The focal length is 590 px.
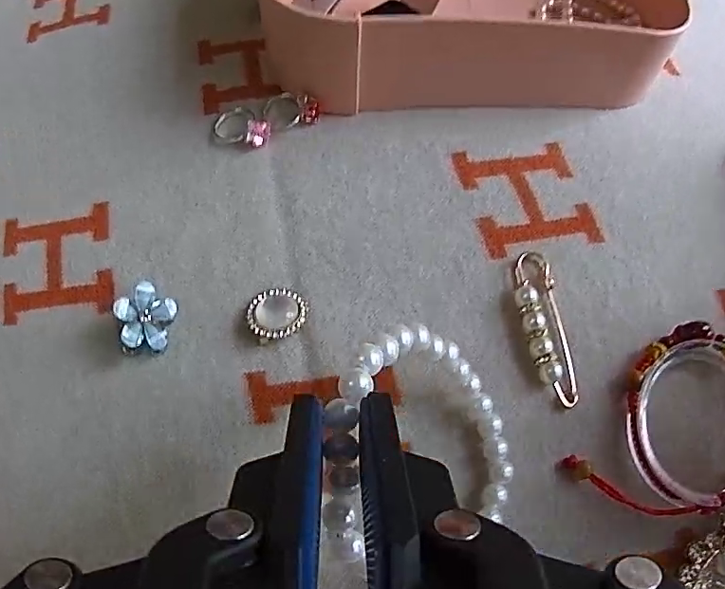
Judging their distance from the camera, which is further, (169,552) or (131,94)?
(131,94)

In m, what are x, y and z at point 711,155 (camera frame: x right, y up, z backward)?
(0.154, 0.059, -0.218)

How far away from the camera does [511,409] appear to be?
176 mm

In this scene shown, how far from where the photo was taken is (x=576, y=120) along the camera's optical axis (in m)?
0.220

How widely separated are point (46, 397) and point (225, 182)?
99 millimetres

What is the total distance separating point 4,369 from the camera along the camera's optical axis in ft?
0.570

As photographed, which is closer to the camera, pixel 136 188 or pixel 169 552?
pixel 169 552

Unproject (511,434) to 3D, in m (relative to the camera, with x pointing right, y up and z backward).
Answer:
(0.046, -0.044, -0.173)

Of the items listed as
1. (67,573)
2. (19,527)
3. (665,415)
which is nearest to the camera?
(67,573)

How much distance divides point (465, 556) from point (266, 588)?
2.6 cm

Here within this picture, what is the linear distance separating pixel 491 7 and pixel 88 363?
22.5cm

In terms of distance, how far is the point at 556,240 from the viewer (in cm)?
19.9

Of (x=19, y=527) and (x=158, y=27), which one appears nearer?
(x=19, y=527)

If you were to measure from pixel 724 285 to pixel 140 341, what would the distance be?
0.210 meters

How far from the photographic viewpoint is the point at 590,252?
0.197m

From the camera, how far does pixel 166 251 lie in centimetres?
19.2

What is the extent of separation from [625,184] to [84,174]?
0.690ft

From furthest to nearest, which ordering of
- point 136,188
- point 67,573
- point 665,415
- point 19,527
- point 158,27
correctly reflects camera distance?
point 158,27
point 136,188
point 665,415
point 19,527
point 67,573

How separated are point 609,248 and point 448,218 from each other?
6.1cm

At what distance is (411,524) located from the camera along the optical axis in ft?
0.247

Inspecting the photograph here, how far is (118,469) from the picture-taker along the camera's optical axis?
16.5 cm

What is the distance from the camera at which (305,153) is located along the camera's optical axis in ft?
0.686

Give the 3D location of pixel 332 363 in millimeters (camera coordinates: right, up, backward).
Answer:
(-9, -22, -180)
